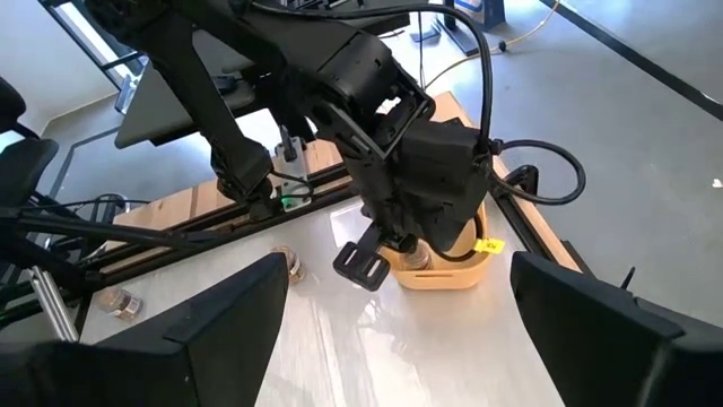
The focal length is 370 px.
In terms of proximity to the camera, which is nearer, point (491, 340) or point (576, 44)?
point (491, 340)

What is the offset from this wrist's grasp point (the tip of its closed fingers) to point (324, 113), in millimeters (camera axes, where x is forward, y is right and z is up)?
(167, -42, 86)

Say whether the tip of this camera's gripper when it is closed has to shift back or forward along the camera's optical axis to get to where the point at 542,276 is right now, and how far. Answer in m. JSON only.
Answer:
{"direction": "back", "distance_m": 0.020}

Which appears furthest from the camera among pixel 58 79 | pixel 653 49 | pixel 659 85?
pixel 58 79

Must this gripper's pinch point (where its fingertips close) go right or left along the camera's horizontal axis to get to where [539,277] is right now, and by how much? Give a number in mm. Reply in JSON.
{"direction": "right", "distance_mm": 32}

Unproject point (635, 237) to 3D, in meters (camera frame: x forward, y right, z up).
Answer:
(1.345, 0.989, -0.124)

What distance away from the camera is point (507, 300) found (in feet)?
1.55

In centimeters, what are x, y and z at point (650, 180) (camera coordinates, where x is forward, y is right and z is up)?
(146.9, 114.0, 9.6)

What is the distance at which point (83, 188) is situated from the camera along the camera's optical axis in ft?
7.99

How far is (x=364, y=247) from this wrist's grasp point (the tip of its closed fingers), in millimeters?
284

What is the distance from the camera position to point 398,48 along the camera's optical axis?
2.58 meters

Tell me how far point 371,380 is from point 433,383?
0.252ft

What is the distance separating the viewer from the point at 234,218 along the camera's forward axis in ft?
2.25

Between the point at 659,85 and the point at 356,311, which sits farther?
the point at 659,85

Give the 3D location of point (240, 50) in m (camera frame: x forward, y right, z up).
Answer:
(0.294, -0.102, 0.124)

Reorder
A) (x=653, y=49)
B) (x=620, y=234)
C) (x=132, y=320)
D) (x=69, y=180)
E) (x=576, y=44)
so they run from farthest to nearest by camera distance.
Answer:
(x=69, y=180) > (x=576, y=44) > (x=653, y=49) > (x=620, y=234) > (x=132, y=320)

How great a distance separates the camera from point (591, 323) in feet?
0.24

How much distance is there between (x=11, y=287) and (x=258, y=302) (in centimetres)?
92.2

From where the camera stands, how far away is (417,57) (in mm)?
2434

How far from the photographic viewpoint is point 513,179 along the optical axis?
0.55 m

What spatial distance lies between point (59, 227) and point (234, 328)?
642 millimetres

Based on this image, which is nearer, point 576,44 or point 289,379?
point 289,379

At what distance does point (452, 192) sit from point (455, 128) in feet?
0.16

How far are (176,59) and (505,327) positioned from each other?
19.23 inches

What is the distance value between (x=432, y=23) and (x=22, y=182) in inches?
100.12

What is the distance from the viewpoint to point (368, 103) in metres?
0.28

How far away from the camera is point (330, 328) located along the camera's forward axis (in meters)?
0.51
